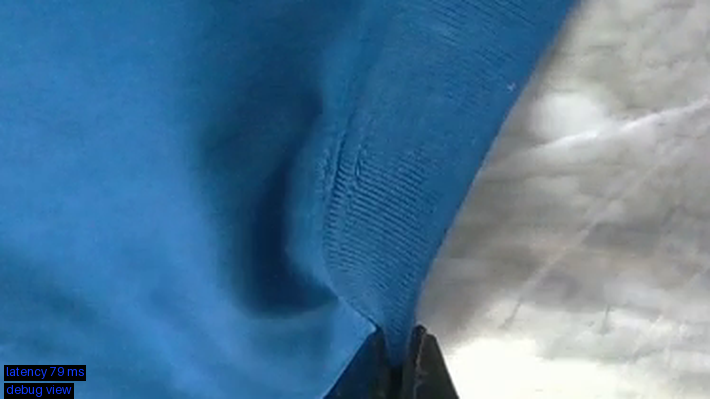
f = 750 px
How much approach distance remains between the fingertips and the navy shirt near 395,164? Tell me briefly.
Approximately 1.4 cm.
